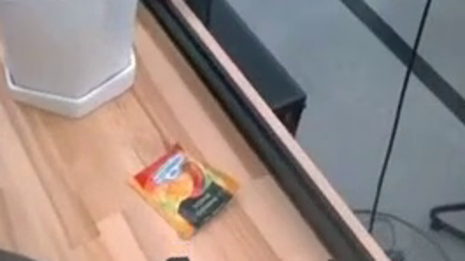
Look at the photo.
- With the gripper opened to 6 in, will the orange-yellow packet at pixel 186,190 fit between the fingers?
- Yes.
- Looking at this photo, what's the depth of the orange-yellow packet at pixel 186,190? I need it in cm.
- Maybe 48.5 cm.
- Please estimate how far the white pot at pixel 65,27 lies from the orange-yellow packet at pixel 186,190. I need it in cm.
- About 16.3 cm apart.
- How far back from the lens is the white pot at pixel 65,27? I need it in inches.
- Maybe 17.4 in.
